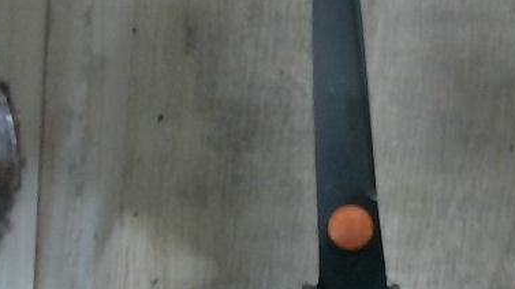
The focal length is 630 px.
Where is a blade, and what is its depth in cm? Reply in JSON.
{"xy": [351, 276], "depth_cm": 13.8}
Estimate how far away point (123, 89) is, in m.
0.164
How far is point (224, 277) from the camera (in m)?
0.176
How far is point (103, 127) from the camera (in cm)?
15.1
